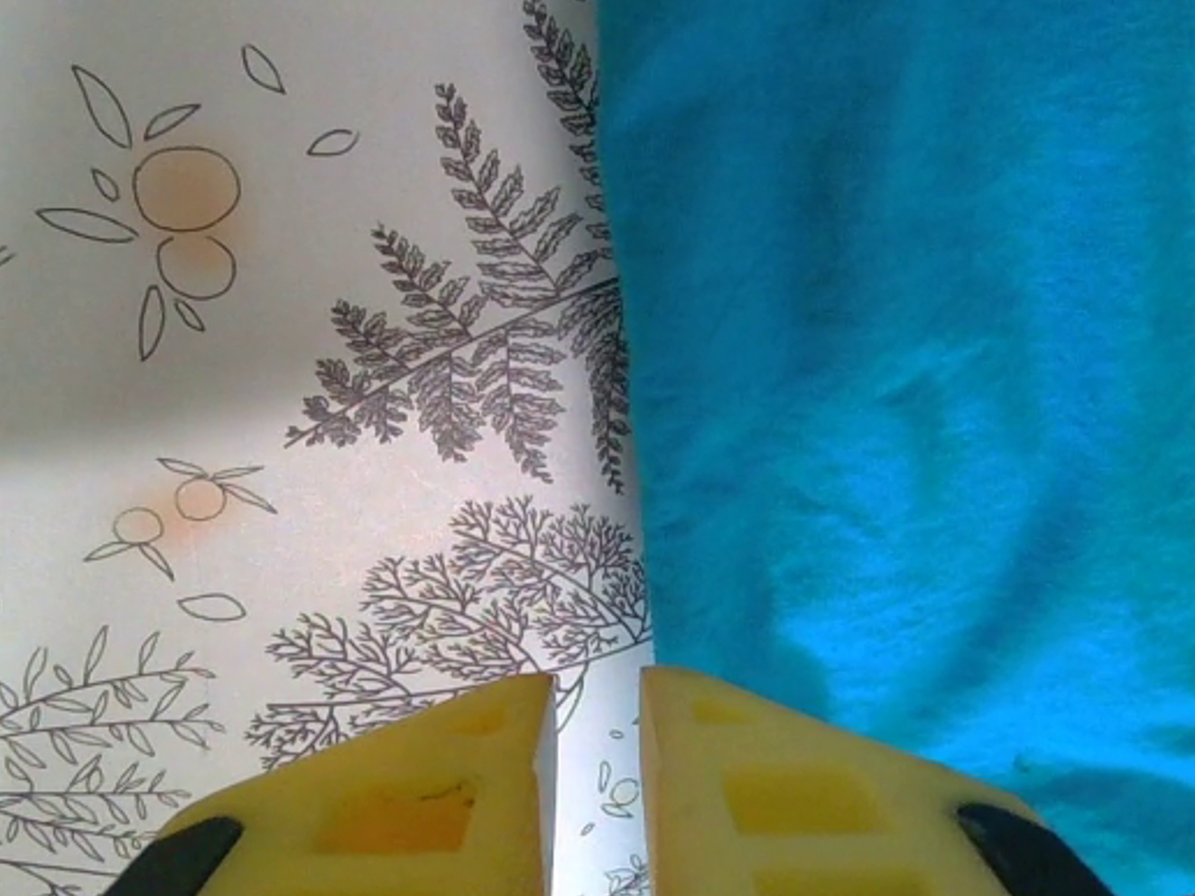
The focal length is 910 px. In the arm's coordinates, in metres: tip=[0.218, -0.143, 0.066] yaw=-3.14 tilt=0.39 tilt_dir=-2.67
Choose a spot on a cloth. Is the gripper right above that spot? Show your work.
Cloth: at (957, 151)
Where the gripper would land: (477, 517)
Offset right in the picture ~ 0.069 m
Offset up in the picture ~ 0.055 m
Picture right, in the arm's axes = (cos(yaw), sin(yaw)) = (cos(-3.14), sin(-3.14)) = (-1.000, -0.002)
Picture up, in the arm's axes = (-sin(yaw), cos(yaw)) = (0.002, -1.000)
Move = offset right * picture right + offset up * picture up = 0.069 * (-1.000, -0.002) + 0.055 * (0.002, -1.000) = (-0.069, -0.055) m
New position = tip + move = (0.218, -0.143) + (-0.069, -0.055) = (0.149, -0.198) m
Distance to move = sqrt((-0.069)**2 + (-0.055)**2) = 0.088 m
Lined up (within 0.02 m)? 0.088 >= 0.02, so no
